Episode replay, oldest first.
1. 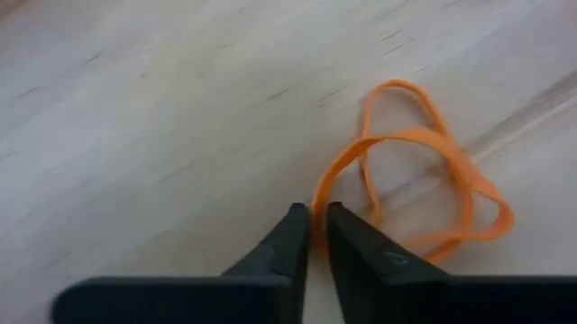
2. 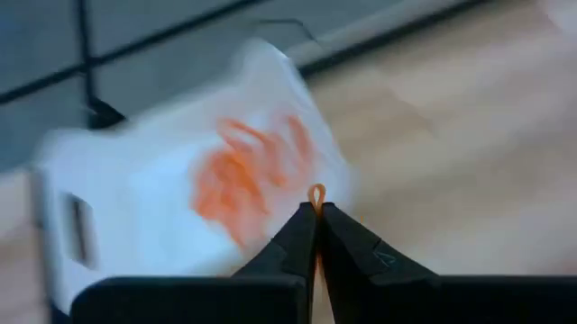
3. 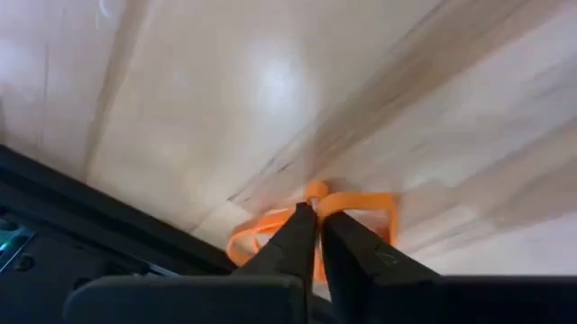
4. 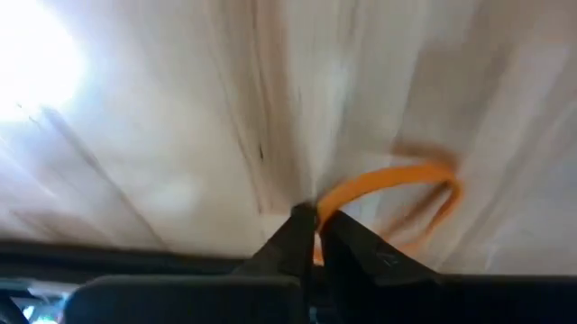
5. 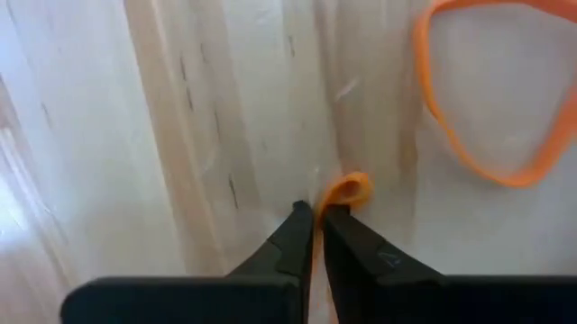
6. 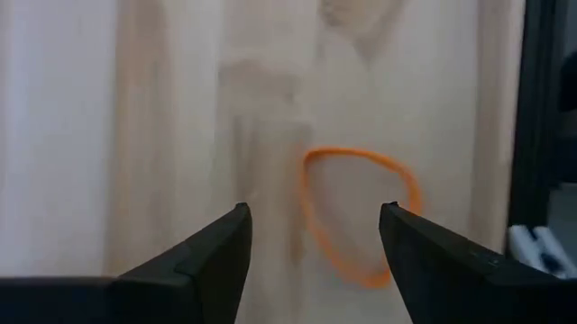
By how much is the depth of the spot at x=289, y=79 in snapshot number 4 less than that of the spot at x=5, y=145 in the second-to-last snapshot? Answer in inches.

1 inch

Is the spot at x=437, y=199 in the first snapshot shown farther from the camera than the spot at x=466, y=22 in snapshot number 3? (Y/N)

Y

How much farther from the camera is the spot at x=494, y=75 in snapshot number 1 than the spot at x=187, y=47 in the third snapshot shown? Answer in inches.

1 inch

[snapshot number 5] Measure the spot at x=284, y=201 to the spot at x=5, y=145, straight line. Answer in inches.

roughly 4 inches

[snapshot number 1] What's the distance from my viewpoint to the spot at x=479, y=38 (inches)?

roughly 4 inches

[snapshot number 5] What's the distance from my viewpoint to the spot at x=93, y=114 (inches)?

roughly 4 inches

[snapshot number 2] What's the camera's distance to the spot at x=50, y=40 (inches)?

roughly 63 inches

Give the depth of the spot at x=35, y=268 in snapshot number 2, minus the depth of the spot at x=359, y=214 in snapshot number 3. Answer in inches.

6 inches

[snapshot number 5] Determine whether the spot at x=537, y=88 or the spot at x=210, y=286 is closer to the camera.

the spot at x=210, y=286

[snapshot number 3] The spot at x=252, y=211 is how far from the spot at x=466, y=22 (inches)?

roughly 4 inches

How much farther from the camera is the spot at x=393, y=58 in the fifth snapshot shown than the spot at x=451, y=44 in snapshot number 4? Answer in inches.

1 inch

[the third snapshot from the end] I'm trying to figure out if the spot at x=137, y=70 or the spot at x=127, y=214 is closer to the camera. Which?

the spot at x=137, y=70

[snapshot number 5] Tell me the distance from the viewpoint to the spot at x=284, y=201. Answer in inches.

roughly 4 inches

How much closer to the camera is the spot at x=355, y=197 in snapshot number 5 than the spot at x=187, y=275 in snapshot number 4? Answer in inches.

2 inches

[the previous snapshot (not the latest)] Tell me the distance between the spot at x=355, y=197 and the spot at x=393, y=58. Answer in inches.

roughly 2 inches

